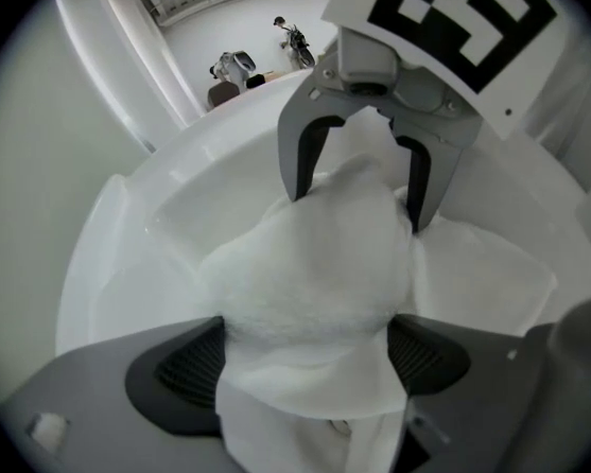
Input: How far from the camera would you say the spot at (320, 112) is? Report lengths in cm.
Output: Approx. 8.0 centimeters.
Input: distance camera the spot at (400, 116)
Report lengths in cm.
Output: Approx. 6.5 centimeters.
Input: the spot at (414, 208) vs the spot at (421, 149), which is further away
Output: The spot at (414, 208).
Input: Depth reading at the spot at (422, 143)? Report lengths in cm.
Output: Approx. 6.9 centimeters.
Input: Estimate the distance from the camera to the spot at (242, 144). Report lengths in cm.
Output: Approx. 16.9 centimeters.
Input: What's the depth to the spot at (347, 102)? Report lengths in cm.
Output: Approx. 7.1 centimeters.
